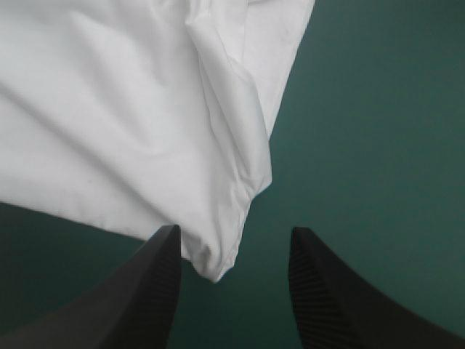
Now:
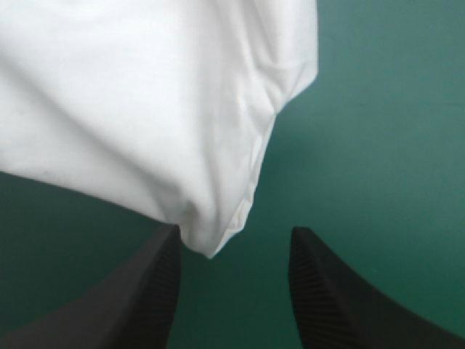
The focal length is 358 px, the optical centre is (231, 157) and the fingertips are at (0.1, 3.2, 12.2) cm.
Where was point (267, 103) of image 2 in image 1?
[246, 195]
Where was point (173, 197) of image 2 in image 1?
[195, 244]
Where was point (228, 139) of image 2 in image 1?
[226, 212]
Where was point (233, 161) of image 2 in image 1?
[227, 225]
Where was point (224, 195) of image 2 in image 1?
[224, 243]
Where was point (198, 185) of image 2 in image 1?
[210, 237]
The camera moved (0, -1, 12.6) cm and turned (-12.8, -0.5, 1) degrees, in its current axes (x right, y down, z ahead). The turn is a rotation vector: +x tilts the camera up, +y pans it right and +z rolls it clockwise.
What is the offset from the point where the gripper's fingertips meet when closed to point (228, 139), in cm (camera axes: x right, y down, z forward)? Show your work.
Match in image 1: (226, 212)
Lens distortion: small
Corrected for the turn = (226, 212) rotated by (12.8, 0.5, -1) degrees = (229, 132)
Shift in y = 132 − 139 = -7 px, too small to triangulate
Depth by eye ≈ 15.3 cm
Right of the camera = (x − centre x) × depth ÷ focal length = (228 − 231) × 15.3 ÷ 358 = -0.1 cm
Down from the camera = (y − centre y) × depth ÷ focal length = (139 − 157) × 15.3 ÷ 358 = -0.8 cm
Offset = (right, down, depth) − fingertips = (-0.1, -0.8, 15.3) − (0.1, 3.2, 12.2) = (-0.2, -4.0, 3.1) cm
Between the fingers? no
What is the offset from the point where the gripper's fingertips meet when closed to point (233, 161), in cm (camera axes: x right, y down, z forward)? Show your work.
Match in image 1: (227, 225)
Lens distortion: small, but the parallax is too slight for a reliable depth
Depth by eye ≈ 15.3 cm
Right of the camera = (x − centre x) × depth ÷ focal length = (233 − 231) × 15.3 ÷ 358 = 0.1 cm
Down from the camera = (y − centre y) × depth ÷ focal length = (161 − 157) × 15.3 ÷ 358 = 0.2 cm
Offset = (right, down, depth) − fingertips = (0.1, 0.2, 15.3) − (0.1, 3.2, 12.2) = (0.0, -3.0, 3.1) cm
Between the fingers? no
